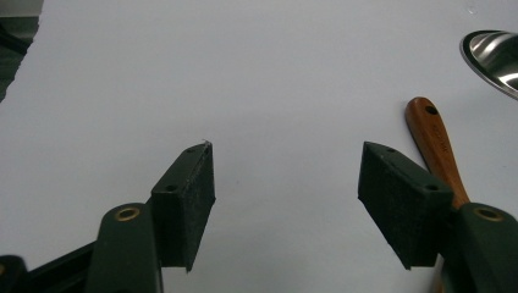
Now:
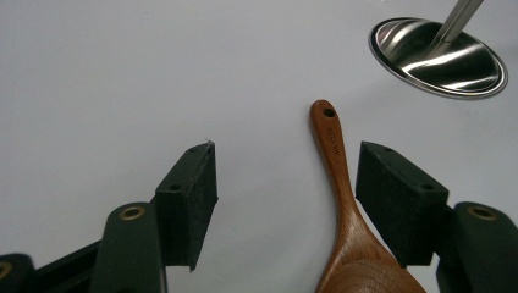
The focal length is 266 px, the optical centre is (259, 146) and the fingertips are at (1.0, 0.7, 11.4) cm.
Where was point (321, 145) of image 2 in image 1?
[426, 141]
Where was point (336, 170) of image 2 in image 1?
[446, 167]
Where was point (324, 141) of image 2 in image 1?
[429, 137]
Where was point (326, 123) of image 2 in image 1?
[430, 120]
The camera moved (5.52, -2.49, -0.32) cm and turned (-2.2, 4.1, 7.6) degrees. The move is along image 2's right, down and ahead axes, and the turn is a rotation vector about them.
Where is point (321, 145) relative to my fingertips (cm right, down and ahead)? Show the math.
In image 1: (426, 141)
Lens distortion: small
Without the rotation = (426, 141) rotated by (2.2, -4.1, -7.6) degrees = (398, 111)
Disparity in x = 398 - 321 = 77 px
Pixels from centre = 398 - 259 = 139 px
Depth = (focal length · move right - pixels from centre · move ahead) / disparity = (266 · 5.52 - 139 · (-0.32)) / 77 = (1468.32 - (-44.48)) / 77 = 1512.8 / 77 = 19.6 cm
Right of the camera = (x - centre x) · depth / focal length = (321 - 259) · 19.6 / 266 = 4.6 cm
Down from the camera = (y - centre y) · depth / focal length = (145 - 146) · 19.6 / 266 = -0.1 cm
From the fingertips = (right, down, depth) - fingertips = (4.6, -0.1, 19.6) - (1.0, 0.7, 11.4) = (3.6, -0.8, 8.2) cm
Between the fingers? no
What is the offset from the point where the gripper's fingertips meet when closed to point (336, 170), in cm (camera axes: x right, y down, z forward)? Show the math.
In image 1: (446, 167)
Lens distortion: small
Without the rotation = (446, 167) rotated by (2.2, -4.1, -7.6) degrees = (419, 134)
Disparity in x = 419 - 336 = 83 px
Pixels from centre = 419 - 259 = 160 px
Depth = (focal length · move right - pixels from centre · move ahead) / disparity = (266 · 5.52 - 160 · (-0.32)) / 83 = (1468.32 - (-51.2)) / 83 = 1519.52 / 83 = 18.3 cm
Right of the camera = (x - centre x) · depth / focal length = (336 - 259) · 18.3 / 266 = 5.3 cm
Down from the camera = (y - centre y) · depth / focal length = (170 - 146) · 18.3 / 266 = 1.7 cm
From the fingertips = (right, down, depth) - fingertips = (5.3, 1.7, 18.3) - (1.0, 0.7, 11.4) = (4.3, 1.0, 6.9) cm
Between the fingers? no
